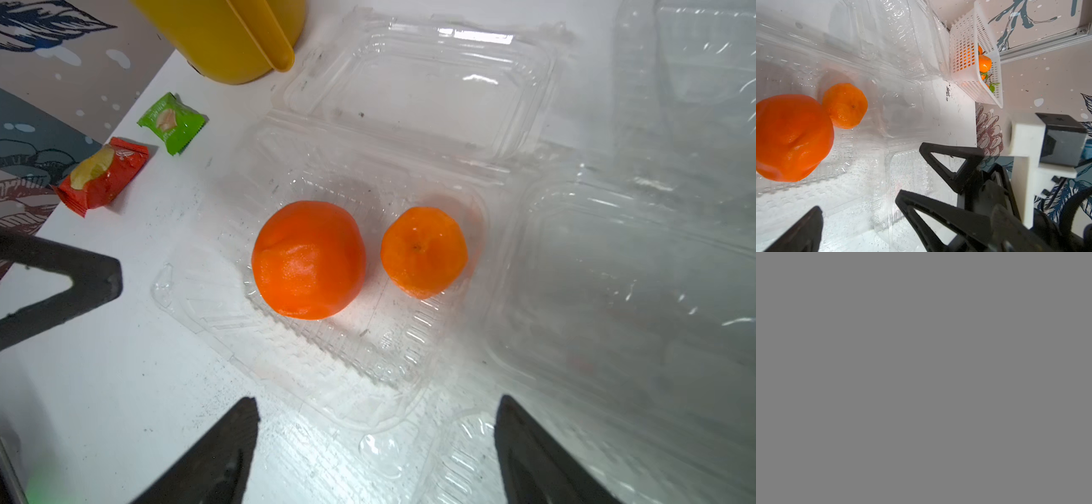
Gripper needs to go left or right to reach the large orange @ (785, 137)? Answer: Left.
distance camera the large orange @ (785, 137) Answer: 140 millimetres.
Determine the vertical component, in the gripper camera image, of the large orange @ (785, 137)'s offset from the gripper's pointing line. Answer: 10 millimetres up.
